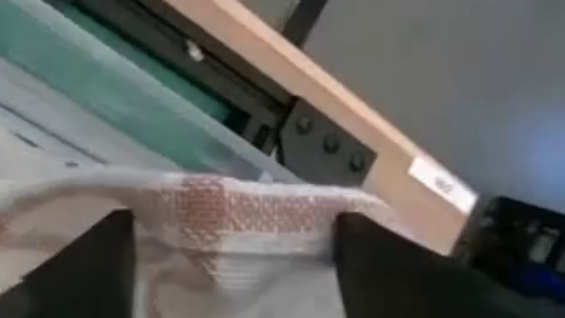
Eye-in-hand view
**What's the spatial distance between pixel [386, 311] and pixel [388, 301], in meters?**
Around 0.002 meters.

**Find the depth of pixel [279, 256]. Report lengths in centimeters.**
Around 10.6 centimeters.

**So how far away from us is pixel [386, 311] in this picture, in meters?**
Around 0.089 meters.

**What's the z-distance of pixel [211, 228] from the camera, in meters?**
Around 0.098 meters.

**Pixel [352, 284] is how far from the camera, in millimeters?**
Around 100 millimeters.

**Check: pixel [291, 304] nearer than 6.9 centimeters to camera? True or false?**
False.

